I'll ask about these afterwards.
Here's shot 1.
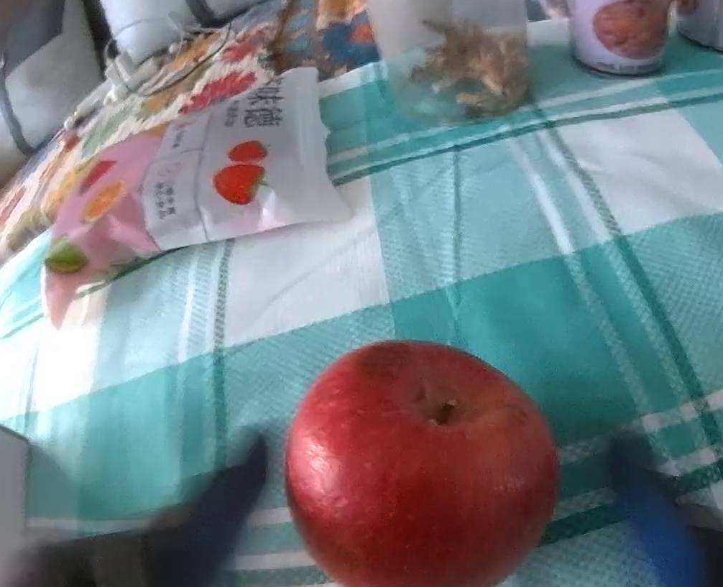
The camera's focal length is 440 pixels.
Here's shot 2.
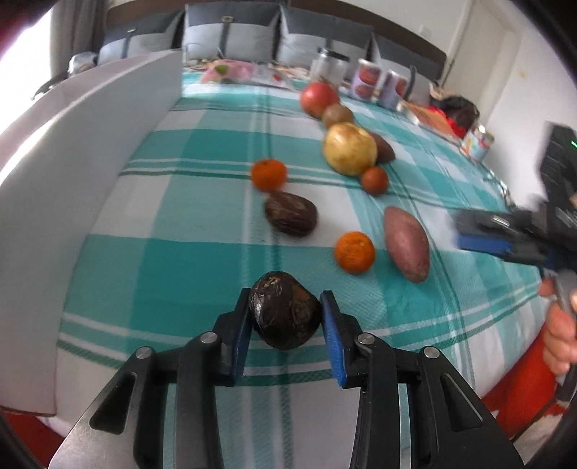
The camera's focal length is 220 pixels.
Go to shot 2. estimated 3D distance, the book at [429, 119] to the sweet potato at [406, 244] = 643 millimeters
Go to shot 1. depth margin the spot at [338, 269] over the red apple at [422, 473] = 114 millimeters
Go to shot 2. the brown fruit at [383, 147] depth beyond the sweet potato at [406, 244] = 96 millimeters
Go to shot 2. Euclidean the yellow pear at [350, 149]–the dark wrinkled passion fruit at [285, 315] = 184 millimeters
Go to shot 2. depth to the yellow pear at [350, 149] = 212 millimeters
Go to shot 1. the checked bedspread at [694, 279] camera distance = 131 millimeters
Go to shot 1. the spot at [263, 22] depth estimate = 713 millimeters
